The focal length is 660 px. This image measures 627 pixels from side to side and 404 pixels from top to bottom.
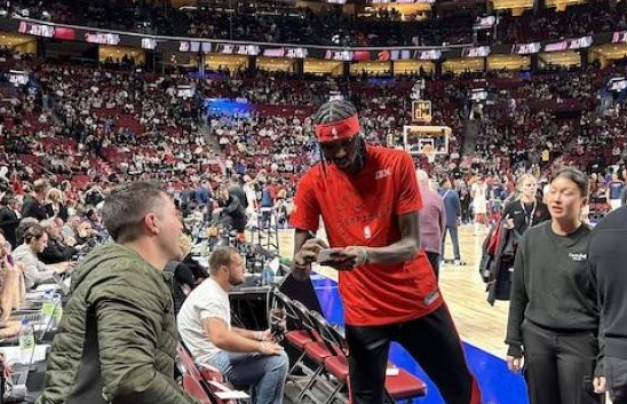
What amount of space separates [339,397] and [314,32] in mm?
36775

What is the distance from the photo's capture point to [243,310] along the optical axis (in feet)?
19.4

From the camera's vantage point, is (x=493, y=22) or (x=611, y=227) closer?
(x=611, y=227)

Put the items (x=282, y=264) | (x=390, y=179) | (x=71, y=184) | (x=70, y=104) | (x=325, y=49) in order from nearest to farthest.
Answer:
(x=390, y=179) → (x=282, y=264) → (x=71, y=184) → (x=70, y=104) → (x=325, y=49)

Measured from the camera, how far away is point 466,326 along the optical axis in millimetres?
7286

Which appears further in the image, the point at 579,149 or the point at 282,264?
the point at 579,149

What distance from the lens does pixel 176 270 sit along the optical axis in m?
5.88

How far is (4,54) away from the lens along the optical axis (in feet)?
99.8

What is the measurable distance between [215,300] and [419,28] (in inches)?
1564

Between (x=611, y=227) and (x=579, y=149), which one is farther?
(x=579, y=149)

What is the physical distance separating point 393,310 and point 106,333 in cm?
129

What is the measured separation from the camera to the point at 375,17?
1685 inches

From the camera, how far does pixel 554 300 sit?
9.85 feet

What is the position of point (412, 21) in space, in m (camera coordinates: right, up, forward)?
(6.40, 11.68, 42.57)

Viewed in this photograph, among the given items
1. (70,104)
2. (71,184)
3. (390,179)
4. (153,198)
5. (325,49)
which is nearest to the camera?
(153,198)

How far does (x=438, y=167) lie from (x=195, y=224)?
19.4 meters

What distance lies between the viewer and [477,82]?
129 ft

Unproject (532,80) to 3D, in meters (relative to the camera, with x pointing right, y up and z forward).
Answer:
(12.83, 7.10, 38.25)

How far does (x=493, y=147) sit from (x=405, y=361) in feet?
99.4

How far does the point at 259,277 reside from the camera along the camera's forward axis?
7345 millimetres

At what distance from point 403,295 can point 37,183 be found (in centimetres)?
819

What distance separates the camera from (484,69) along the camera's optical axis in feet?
140

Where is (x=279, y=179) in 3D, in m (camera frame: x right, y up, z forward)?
(-1.41, 0.96, 27.87)
